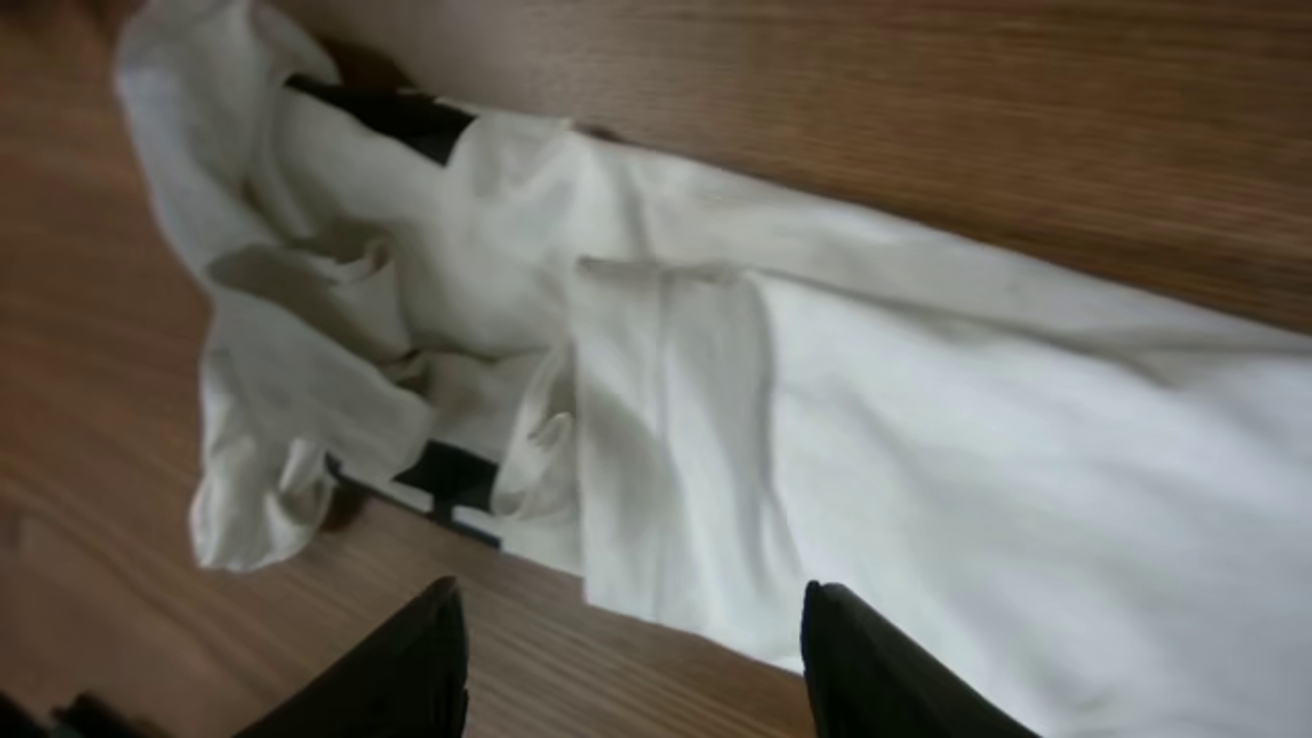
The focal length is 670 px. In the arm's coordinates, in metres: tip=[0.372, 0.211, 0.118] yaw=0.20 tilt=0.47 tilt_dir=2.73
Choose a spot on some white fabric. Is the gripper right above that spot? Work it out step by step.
White fabric: at (876, 408)
Spot straight below the gripper: (791, 434)
Gap right in the image ~ 0.022 m
Gap up in the image ~ 0.009 m
Image right, in the arm's axes = (cos(yaw), sin(yaw)) = (cos(0.20), sin(0.20)) = (0.980, 0.199)
Image up, in the arm's axes = (-sin(yaw), cos(yaw)) = (-0.199, 0.980)
Move = gap right * image right + gap up * image up = 0.022 * (0.980, 0.199) + 0.009 * (-0.199, 0.980) = (0.020, 0.013) m
Goal = tip + move = (0.372, 0.211) + (0.020, 0.013) = (0.392, 0.224) m
Distance to move = sqrt(0.020**2 + 0.013**2) = 0.024 m
Lined up (within 0.02 m)? 0.024 >= 0.02, so no
